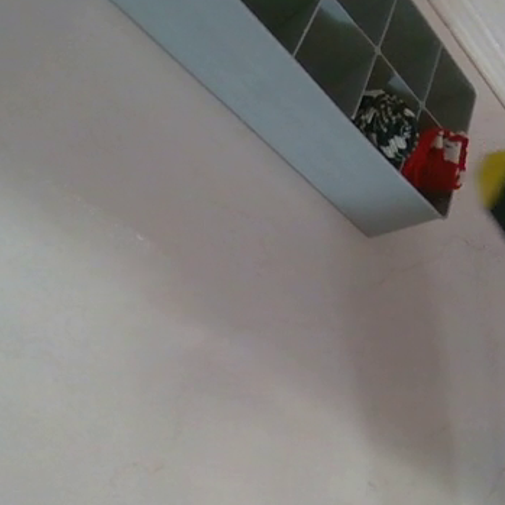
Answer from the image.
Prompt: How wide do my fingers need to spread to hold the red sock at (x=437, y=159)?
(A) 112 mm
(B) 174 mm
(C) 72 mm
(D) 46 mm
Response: D

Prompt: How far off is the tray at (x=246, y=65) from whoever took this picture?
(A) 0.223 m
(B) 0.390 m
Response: B

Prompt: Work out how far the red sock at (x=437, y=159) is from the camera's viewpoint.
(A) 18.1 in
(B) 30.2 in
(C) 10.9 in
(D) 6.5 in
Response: A

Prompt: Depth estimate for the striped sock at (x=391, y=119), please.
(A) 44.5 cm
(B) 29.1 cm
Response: A

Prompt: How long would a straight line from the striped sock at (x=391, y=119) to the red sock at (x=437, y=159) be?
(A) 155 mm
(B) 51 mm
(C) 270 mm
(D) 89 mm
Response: B

